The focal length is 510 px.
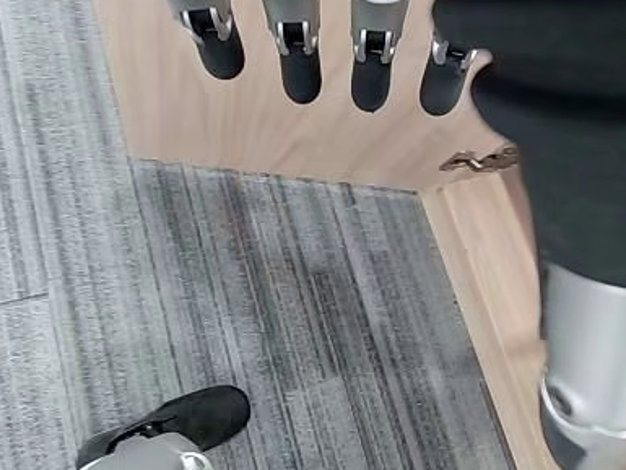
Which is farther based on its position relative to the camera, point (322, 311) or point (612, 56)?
point (322, 311)

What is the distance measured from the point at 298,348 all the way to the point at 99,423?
0.235 meters

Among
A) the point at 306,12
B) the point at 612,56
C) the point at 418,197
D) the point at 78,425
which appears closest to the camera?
the point at 612,56

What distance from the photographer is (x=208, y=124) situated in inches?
21.30

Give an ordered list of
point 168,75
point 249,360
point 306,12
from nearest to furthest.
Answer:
point 306,12 < point 168,75 < point 249,360

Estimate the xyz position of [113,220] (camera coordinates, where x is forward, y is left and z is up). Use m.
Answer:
(0.627, 0.242, 0.018)

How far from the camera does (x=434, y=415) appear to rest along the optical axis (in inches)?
26.73

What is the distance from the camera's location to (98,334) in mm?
589

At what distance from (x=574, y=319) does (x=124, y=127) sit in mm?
542

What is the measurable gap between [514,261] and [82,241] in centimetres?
56.9

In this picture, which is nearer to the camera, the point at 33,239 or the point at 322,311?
the point at 33,239

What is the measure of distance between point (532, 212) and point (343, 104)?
43.7 cm

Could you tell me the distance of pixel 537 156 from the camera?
66 millimetres

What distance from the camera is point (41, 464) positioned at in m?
0.542

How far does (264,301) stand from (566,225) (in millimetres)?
596

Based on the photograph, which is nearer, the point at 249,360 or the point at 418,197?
the point at 249,360

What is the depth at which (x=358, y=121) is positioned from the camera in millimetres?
531

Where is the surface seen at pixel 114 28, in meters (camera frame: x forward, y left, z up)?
(0.401, 0.154, 0.162)

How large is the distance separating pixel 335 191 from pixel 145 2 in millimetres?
406

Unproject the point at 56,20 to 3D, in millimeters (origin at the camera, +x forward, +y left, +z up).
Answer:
(678, 336, 283)

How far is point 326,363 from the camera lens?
65.5 cm

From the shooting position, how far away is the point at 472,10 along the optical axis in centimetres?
6.2

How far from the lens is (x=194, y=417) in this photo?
572 mm
